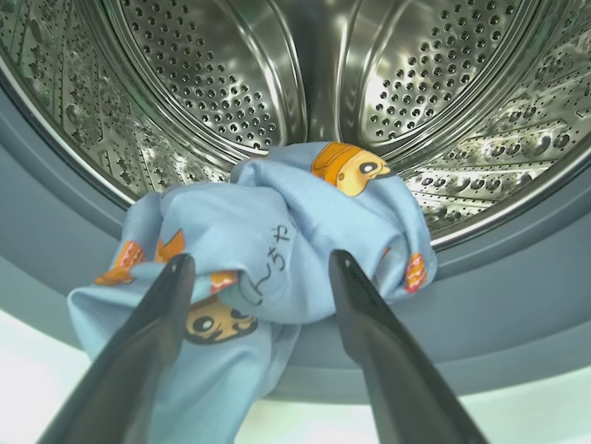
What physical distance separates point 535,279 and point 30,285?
0.651 feet

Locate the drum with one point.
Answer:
[216,60]

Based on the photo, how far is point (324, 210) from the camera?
15.5 cm

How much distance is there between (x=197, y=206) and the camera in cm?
12.9

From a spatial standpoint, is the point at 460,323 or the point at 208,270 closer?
the point at 208,270

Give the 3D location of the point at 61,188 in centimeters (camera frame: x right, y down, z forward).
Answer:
(-11.4, -1.6, 16.0)

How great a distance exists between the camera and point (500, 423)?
14.8 cm

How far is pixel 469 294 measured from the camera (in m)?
0.16

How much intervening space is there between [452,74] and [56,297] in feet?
1.36

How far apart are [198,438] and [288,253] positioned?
72mm

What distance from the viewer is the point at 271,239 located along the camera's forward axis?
13.1cm

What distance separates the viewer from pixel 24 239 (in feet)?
0.42

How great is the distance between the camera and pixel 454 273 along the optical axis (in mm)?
175

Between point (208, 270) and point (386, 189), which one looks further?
point (386, 189)

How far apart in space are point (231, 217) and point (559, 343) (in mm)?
126

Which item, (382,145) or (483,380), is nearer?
(483,380)

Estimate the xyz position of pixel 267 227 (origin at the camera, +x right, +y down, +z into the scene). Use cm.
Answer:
(-1.1, 0.2, 13.4)

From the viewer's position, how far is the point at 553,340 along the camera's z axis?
0.13m
